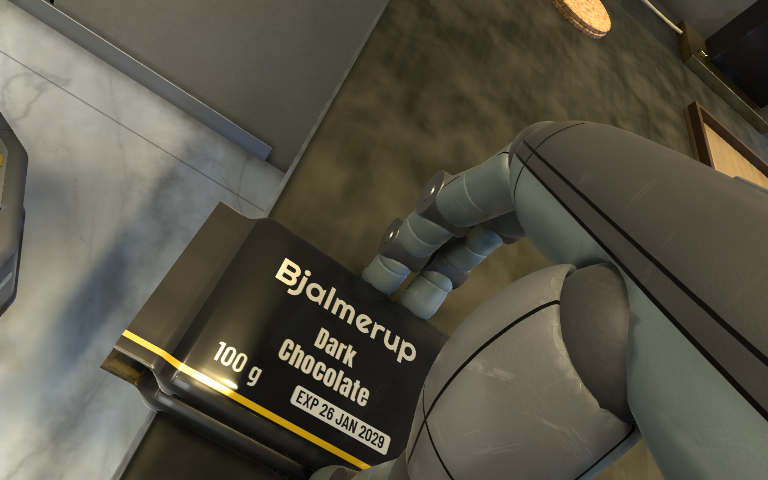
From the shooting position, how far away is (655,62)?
2.218 ft

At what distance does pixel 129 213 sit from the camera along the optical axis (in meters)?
1.07

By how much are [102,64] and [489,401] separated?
1.37m

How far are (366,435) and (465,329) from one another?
0.335 feet

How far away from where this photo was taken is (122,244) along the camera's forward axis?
1037 mm

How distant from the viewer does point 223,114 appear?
1248 millimetres

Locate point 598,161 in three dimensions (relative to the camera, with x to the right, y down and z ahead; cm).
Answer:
(4.2, -1.5, 10.4)

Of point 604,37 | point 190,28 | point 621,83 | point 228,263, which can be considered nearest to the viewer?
point 228,263

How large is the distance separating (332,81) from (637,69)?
642 millimetres

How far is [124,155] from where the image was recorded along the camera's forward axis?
3.704 feet

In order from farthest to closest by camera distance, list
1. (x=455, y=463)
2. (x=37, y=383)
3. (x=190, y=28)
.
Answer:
(x=190, y=28) > (x=37, y=383) > (x=455, y=463)

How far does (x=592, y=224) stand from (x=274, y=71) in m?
1.12

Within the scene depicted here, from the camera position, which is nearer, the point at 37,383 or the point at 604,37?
the point at 604,37

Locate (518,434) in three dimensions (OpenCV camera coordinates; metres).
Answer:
(0.022, 0.032, 0.087)

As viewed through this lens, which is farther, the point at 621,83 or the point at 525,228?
the point at 621,83

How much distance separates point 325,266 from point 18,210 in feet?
2.31

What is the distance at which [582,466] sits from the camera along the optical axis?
0.09 m

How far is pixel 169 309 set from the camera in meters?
0.17

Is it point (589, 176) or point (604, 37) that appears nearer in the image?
point (589, 176)

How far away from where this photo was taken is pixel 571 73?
1.686 ft

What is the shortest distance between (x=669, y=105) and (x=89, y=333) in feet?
3.17

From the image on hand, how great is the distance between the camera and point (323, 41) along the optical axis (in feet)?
3.42

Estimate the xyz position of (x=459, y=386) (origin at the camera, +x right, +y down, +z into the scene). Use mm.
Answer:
(13, 26, 94)
